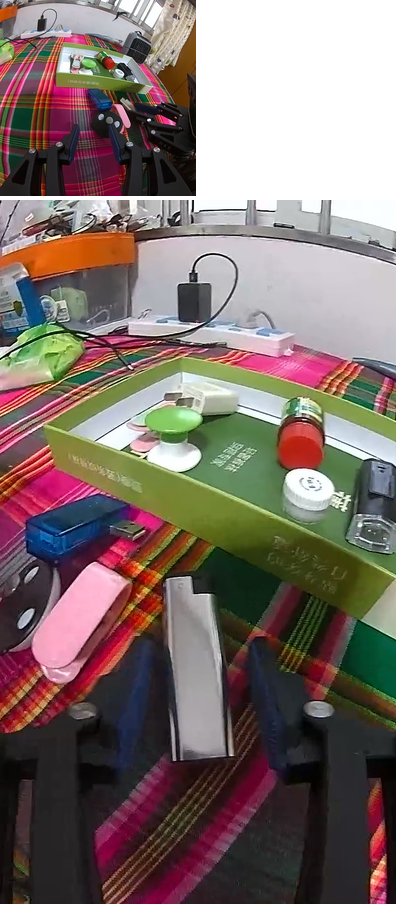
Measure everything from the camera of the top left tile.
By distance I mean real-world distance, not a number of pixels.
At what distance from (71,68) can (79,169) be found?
0.654ft

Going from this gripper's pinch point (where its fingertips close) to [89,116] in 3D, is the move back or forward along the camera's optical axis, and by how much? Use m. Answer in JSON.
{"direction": "forward", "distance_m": 0.020}

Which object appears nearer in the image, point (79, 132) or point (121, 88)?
point (79, 132)

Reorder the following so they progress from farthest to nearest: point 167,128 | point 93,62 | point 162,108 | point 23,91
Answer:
point 93,62 → point 162,108 → point 23,91 → point 167,128

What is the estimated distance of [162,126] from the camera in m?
0.11

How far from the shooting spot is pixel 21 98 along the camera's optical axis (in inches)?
4.78

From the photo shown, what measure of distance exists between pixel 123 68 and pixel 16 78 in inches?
10.86

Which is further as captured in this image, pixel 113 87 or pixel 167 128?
pixel 113 87

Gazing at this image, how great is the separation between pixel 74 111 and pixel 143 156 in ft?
0.39

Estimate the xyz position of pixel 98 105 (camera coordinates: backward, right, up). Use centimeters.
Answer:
(-13.4, 0.0, -1.0)

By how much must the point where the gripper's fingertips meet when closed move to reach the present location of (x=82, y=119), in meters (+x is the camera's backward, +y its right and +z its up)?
(-0.012, -0.018, 0.008)

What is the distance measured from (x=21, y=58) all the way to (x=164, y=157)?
34.2 cm

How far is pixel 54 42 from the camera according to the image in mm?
278

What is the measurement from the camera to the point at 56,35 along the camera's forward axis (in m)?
0.32

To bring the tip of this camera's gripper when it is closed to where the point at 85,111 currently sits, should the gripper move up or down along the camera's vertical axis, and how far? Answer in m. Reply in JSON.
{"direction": "up", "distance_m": 0.019}

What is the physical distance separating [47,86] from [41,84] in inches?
0.55

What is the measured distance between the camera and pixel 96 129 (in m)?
0.13

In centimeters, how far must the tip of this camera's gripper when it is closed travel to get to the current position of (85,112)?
3.1

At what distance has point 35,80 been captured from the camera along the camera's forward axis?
0.15m

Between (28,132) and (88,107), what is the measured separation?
0.11 m

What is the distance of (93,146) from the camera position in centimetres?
12.0

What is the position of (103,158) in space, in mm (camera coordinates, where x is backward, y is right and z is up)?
(-113, 9, -86)

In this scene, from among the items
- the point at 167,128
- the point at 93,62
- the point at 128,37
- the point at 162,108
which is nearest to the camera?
the point at 167,128

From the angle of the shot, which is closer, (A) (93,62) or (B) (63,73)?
(B) (63,73)

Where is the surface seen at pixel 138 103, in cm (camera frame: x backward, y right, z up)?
(-18.4, 8.7, -1.1)

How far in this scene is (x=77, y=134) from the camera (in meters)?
0.10

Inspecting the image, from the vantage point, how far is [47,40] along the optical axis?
0.28 meters
